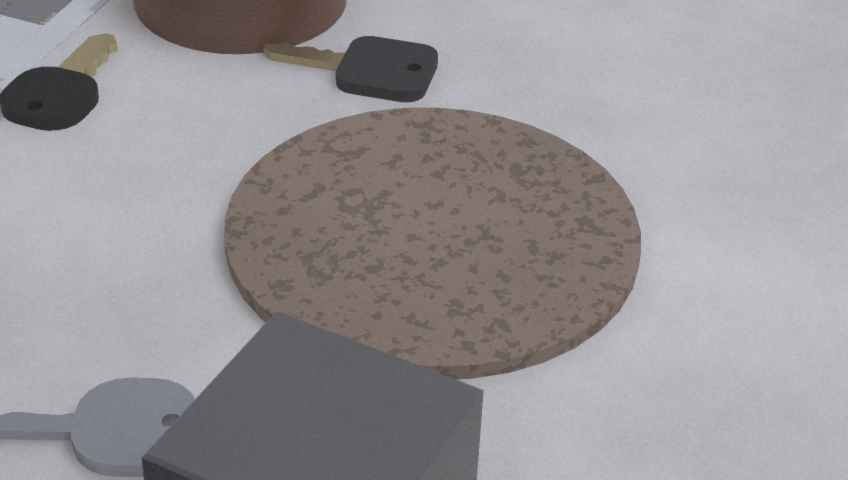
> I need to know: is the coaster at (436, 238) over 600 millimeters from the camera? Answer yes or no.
No
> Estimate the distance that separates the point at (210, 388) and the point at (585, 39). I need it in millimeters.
Approximately 210 millimeters.
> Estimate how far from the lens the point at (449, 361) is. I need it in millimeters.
About 340 millimeters from the camera.
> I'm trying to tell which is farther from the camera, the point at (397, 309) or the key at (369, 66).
The key at (369, 66) is deeper.
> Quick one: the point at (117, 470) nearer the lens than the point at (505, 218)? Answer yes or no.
Yes
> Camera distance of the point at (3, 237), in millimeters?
Roughly 374 millimeters.
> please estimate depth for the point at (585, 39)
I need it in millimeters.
About 452 millimeters from the camera.
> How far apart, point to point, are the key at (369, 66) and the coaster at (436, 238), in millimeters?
Around 76 millimeters.
